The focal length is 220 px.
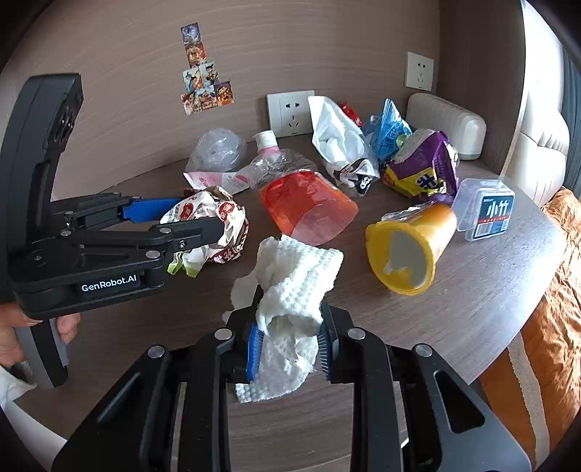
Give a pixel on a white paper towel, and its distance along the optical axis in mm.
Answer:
[294,280], 93 mm

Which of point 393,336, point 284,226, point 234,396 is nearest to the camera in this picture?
point 234,396

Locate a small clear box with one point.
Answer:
(487, 209)

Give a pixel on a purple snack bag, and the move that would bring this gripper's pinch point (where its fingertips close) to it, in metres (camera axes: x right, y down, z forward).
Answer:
(423, 171), offset (0.145, -0.110, 0.074)

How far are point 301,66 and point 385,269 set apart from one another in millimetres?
344

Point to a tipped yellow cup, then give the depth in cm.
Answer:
(407, 247), 13.1 cm

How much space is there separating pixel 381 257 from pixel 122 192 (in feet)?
1.333

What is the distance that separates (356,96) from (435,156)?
24.5 centimetres

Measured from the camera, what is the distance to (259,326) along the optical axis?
0.086 m

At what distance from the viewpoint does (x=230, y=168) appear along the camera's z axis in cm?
28.9

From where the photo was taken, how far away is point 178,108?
0.945 feet

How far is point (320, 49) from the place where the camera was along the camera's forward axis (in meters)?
0.272

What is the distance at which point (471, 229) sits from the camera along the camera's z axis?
0.551 ft

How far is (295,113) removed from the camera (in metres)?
0.345

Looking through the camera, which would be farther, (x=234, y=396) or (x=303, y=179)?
(x=303, y=179)

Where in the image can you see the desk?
(490,291)

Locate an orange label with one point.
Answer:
(305, 207)

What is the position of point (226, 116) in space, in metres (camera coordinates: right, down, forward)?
(-0.107, -0.207, 0.327)

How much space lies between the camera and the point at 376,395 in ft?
0.152

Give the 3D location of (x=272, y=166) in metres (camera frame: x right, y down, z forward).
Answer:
(-0.016, -0.069, 0.207)

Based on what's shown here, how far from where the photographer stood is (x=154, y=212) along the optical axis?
0.155m

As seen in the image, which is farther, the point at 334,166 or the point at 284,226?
the point at 334,166

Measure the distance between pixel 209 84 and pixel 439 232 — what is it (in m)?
0.367
